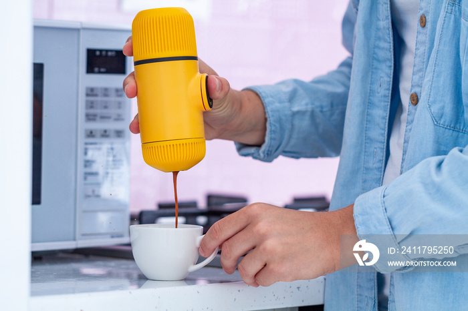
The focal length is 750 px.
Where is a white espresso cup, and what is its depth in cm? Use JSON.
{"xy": [167, 250], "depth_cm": 68.9}
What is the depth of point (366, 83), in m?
0.843
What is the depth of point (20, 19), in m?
0.541
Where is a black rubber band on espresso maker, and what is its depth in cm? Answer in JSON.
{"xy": [166, 59], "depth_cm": 70.6}
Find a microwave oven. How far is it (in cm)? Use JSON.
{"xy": [79, 136], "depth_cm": 91.0}
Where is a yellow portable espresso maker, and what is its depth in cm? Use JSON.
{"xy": [169, 89], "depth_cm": 70.7}
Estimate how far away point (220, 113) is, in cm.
89.0
